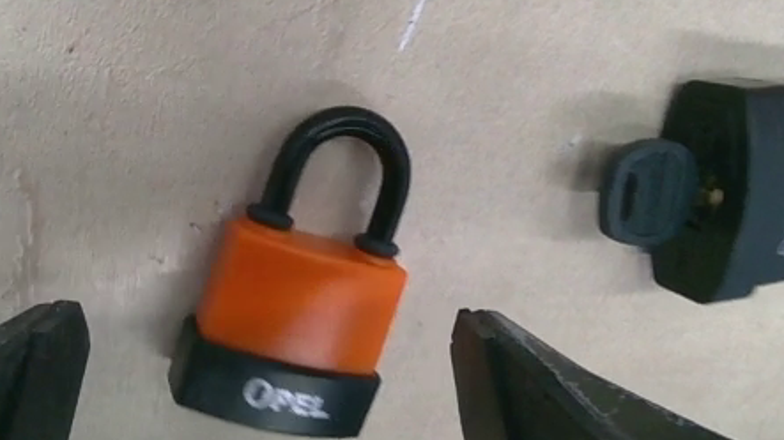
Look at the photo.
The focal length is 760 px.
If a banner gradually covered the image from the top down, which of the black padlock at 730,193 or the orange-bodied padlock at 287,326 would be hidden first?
the black padlock

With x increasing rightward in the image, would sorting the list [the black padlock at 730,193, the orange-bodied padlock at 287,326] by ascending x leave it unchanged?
no

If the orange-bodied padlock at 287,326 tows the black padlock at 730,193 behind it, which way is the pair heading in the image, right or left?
left

